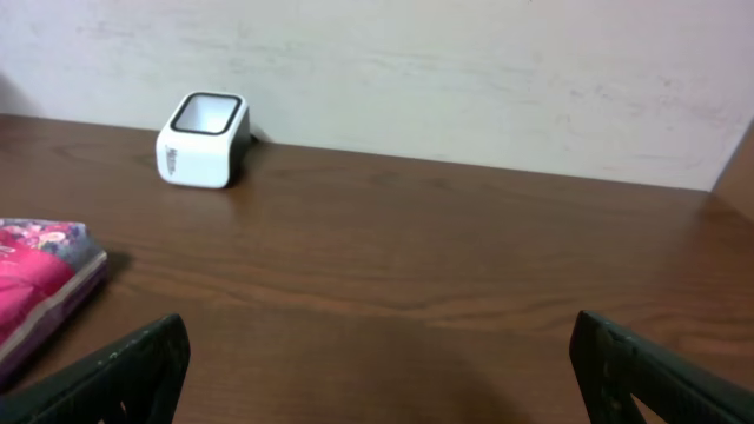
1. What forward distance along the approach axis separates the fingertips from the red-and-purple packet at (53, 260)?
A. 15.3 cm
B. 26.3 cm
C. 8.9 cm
A
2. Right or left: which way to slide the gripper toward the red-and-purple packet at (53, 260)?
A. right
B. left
B
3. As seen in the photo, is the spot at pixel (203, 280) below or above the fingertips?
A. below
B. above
B
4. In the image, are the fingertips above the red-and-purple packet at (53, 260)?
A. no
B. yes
A
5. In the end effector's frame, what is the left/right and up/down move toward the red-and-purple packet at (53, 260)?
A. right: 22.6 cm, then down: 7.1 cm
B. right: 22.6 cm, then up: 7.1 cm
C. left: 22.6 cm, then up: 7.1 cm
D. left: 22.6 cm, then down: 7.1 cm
D
